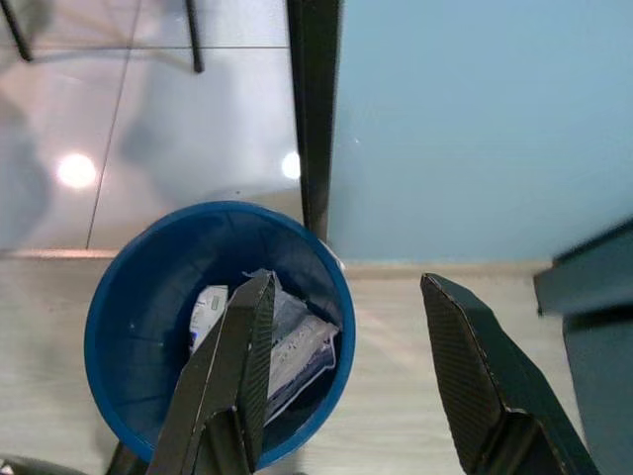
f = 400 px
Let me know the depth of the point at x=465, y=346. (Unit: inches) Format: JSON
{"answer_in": 3.2}
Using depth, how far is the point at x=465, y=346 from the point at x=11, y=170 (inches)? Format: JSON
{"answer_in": 39.8}
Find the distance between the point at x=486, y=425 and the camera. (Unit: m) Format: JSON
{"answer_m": 0.071}
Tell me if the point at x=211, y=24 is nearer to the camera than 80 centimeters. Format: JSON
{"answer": false}
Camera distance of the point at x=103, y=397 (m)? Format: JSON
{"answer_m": 0.418}
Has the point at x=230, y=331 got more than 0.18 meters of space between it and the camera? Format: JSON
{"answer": false}
